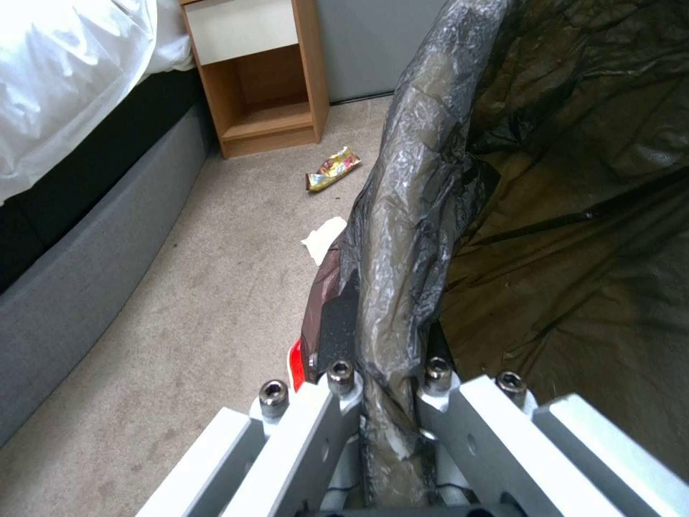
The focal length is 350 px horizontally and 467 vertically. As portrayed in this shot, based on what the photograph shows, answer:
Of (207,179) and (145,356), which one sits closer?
(145,356)

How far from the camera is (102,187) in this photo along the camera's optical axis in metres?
0.806

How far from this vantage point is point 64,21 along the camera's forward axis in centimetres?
64.3

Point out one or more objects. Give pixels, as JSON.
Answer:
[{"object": "liner", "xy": [401, 237]}]

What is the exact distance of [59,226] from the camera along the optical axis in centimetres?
71.6

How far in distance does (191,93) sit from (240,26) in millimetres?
226

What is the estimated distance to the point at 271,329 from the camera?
0.697 metres

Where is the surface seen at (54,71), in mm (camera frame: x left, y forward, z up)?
(525, 630, 260)

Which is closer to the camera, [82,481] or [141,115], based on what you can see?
[82,481]

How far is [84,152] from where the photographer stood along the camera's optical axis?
0.762 meters

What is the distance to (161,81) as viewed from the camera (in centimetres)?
98.8

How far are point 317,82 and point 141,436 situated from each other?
96.2 cm

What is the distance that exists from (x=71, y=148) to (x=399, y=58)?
104.9 centimetres

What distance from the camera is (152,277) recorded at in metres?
0.861

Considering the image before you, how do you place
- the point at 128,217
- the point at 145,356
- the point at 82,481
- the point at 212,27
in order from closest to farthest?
the point at 82,481
the point at 145,356
the point at 128,217
the point at 212,27

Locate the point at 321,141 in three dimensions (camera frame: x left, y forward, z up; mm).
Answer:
(75, 1201, 309)

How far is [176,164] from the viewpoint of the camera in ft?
3.363

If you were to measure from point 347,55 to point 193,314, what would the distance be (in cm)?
93.7
